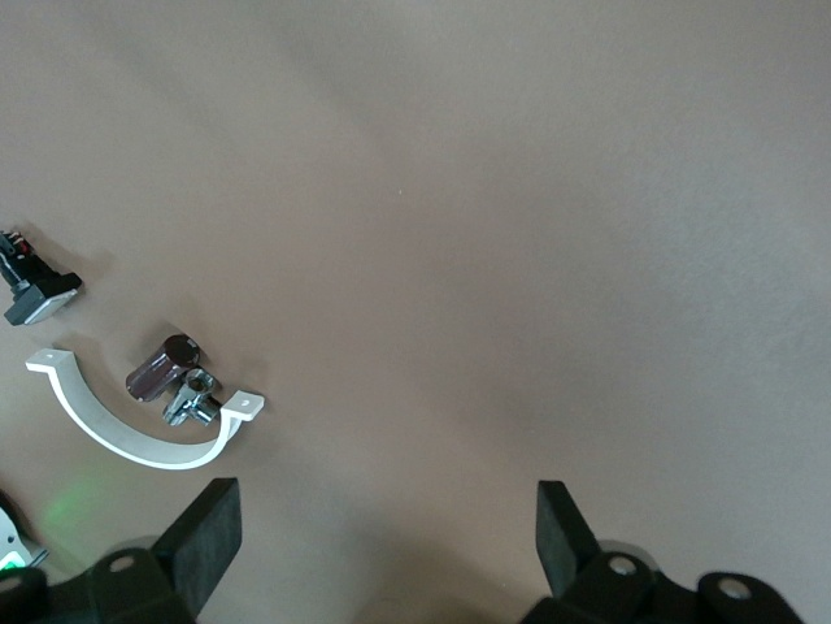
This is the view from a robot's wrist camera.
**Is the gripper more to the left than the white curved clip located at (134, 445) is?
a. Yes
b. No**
b.

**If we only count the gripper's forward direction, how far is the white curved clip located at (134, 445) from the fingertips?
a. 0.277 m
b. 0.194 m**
a.

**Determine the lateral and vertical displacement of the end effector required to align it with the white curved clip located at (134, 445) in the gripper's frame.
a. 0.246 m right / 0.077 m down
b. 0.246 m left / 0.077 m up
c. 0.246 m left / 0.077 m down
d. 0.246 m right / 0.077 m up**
c.

